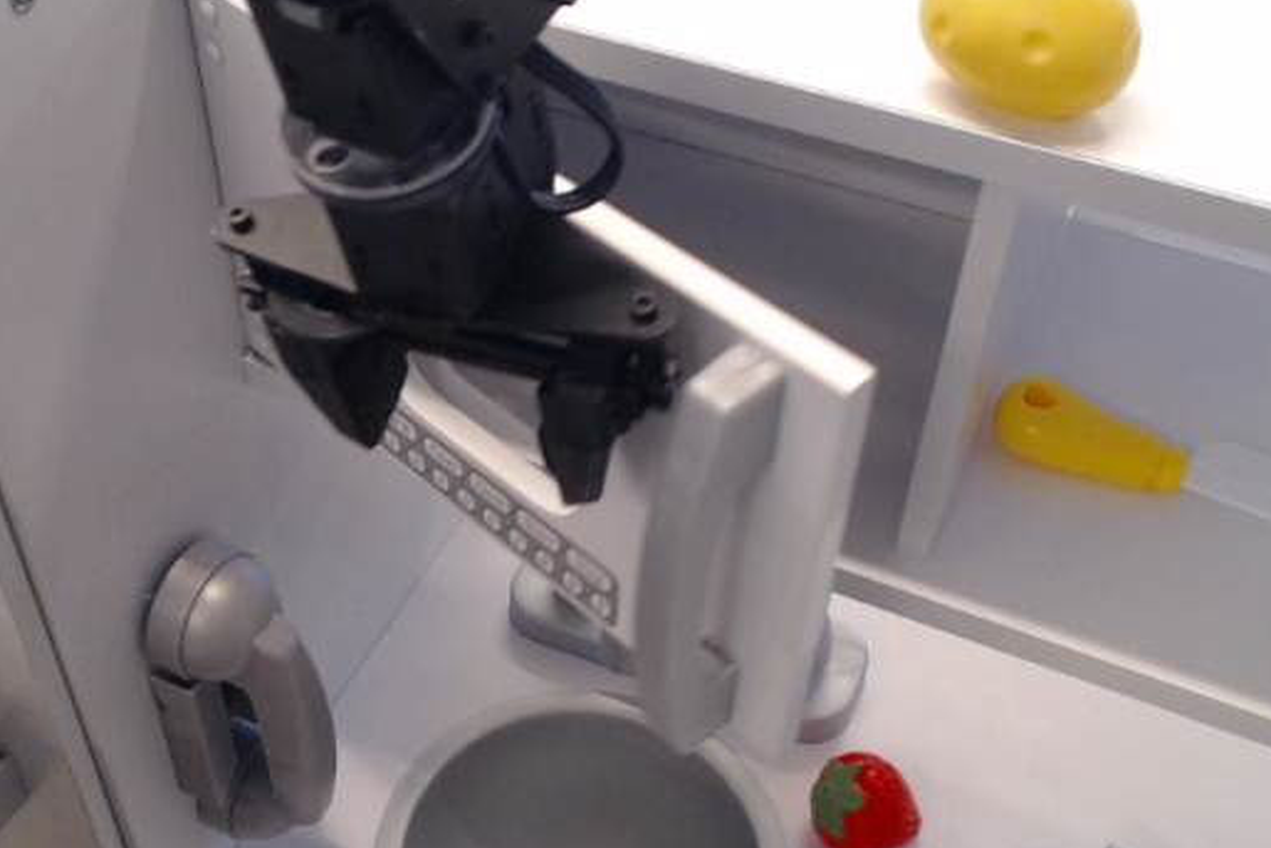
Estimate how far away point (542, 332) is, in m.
0.30
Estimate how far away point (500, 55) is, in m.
0.26
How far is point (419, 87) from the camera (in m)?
0.25
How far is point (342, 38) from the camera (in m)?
0.24
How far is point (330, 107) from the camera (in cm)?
26.1
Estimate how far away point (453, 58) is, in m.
0.24
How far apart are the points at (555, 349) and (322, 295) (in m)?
0.06
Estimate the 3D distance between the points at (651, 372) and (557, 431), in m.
0.03
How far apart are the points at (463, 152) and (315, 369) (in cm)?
9.0
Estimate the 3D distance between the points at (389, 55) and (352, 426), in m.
0.13
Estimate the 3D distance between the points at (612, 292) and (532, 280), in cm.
1.7
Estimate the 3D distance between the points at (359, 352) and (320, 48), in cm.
11.2
